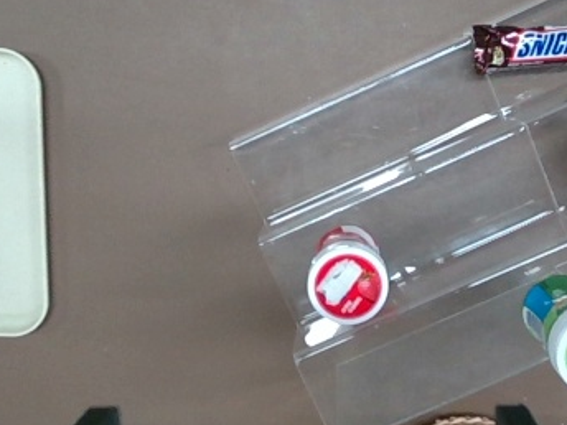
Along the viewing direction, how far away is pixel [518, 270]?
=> 558 mm.
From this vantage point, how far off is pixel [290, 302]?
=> 596 mm.
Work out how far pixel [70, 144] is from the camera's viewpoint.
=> 604 mm.
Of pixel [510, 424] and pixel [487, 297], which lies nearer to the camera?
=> Pixel [510, 424].
